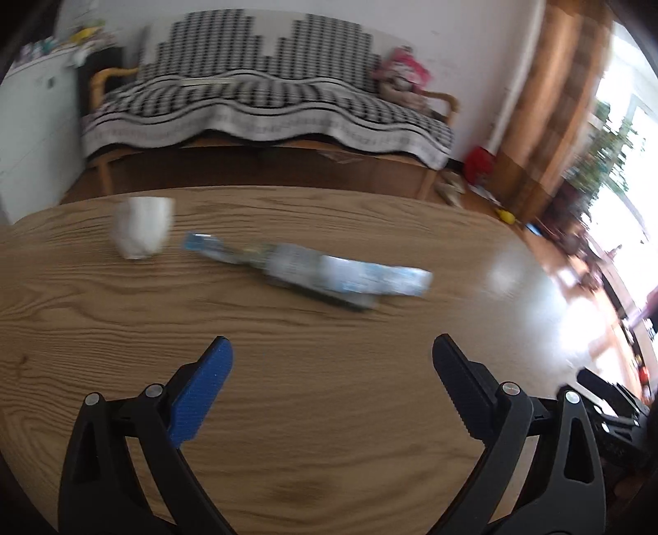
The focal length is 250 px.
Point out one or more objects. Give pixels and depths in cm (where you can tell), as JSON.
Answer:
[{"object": "crumpled white paper cup", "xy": [142, 233], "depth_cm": 18.5}, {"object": "white cabinet", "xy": [33, 124]}, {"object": "wooden table", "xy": [288, 412], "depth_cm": 16.9}]

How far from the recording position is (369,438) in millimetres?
165

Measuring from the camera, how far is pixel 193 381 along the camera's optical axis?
7.2 cm

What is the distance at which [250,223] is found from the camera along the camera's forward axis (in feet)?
0.98

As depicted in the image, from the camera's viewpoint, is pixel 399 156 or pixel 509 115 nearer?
pixel 399 156

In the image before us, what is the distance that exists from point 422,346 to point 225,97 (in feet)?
3.10

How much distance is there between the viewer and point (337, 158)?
60.72 inches

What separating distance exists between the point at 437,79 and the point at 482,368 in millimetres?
2073

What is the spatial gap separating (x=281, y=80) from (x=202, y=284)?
1288 millimetres

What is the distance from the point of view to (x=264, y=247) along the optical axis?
0.25 m

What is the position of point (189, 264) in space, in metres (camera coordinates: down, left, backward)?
(-0.002, 0.147, -0.237)

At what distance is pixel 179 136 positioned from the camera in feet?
2.33

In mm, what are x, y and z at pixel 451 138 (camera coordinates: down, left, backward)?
(-618, -590, -1010)

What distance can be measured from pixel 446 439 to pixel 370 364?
0.346 ft

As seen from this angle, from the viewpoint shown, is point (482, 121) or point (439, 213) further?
point (482, 121)

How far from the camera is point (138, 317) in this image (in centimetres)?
18.4

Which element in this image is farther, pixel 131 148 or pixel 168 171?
pixel 168 171

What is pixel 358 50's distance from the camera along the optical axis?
1043 mm
